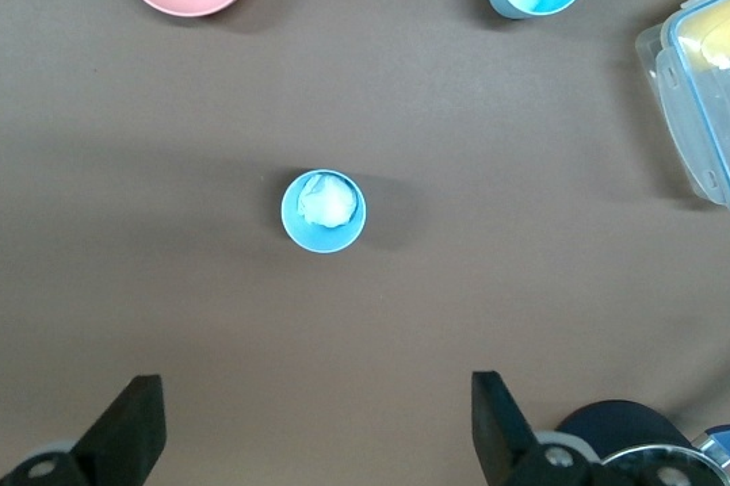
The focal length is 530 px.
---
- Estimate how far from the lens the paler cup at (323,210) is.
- 529 mm from the camera.
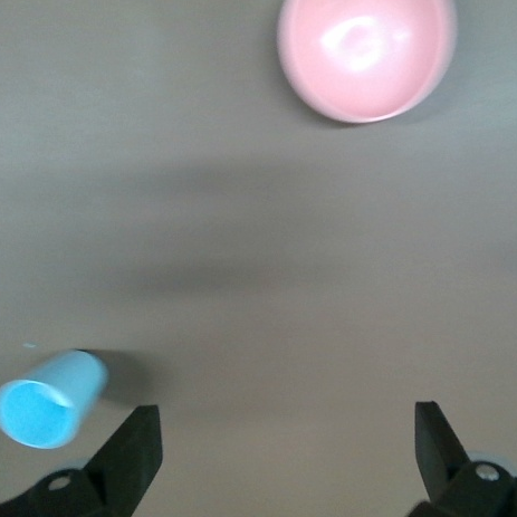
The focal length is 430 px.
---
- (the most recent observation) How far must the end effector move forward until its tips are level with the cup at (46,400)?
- 266 mm ahead.
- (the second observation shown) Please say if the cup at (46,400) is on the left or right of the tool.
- That's left.
